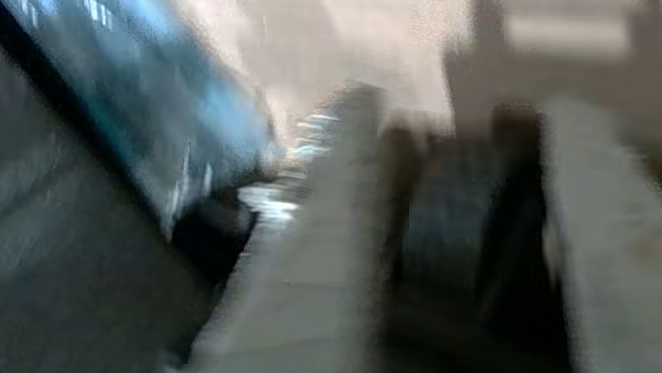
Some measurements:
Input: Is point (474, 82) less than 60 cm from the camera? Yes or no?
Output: Yes
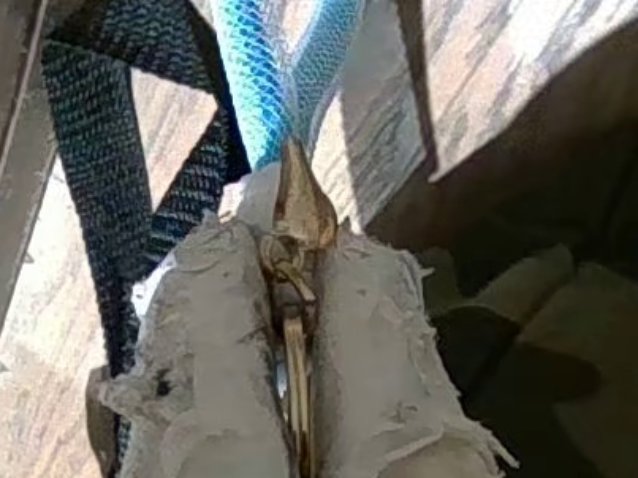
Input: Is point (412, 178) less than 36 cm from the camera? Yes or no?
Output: Yes
